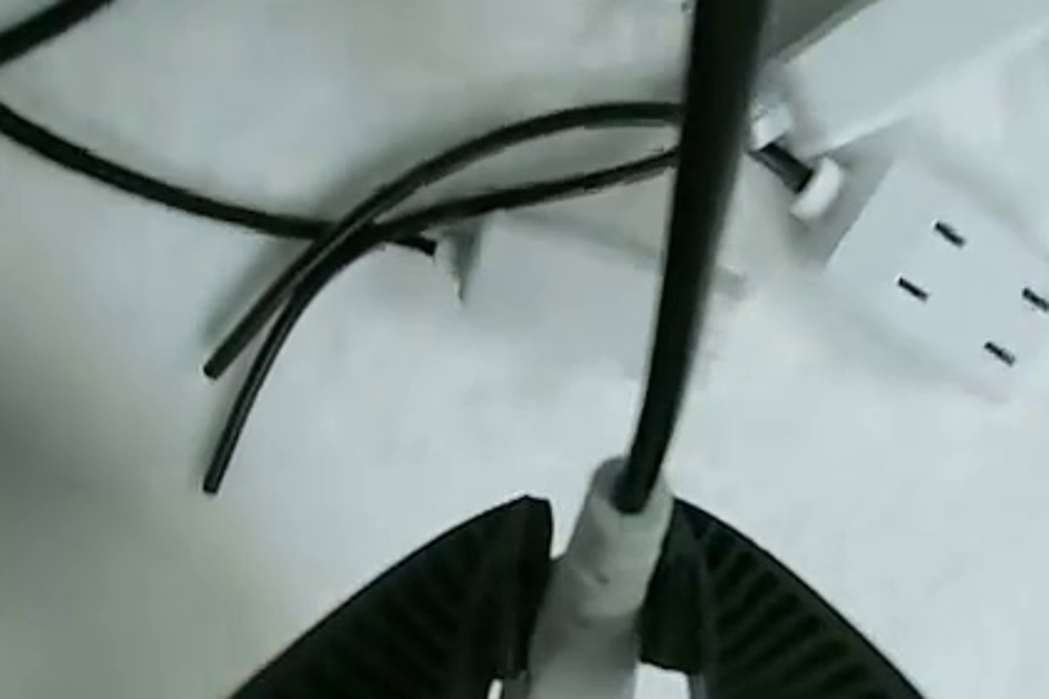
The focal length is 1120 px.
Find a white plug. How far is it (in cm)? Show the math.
Position in the image: (948, 279)
Edge pixels: (908, 349), (1001, 219)
Span in pixels = sqrt((1001 - 908)**2 + (349 - 219)**2) = 160 px
Actual span ~ 3.0 cm
Distance from the camera = focal length * actual span / span in pixels = 1120 * 3.0 / 160 = 21.0 cm
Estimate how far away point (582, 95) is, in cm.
21.1
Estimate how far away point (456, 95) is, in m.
0.21
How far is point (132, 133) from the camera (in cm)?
20.0
